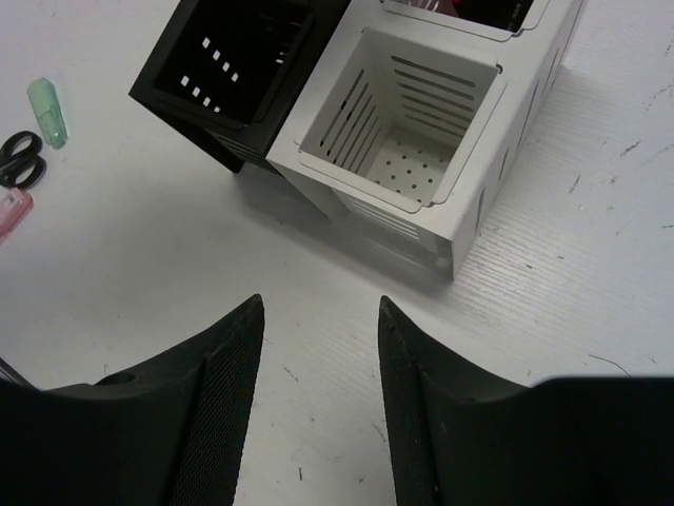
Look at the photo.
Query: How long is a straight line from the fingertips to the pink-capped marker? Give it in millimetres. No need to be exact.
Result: 431 mm
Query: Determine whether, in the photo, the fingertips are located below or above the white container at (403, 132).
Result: below
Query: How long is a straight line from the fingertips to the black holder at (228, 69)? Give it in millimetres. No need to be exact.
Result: 229 mm
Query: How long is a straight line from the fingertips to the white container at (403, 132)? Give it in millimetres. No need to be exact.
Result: 205 mm
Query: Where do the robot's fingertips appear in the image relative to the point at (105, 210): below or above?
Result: below
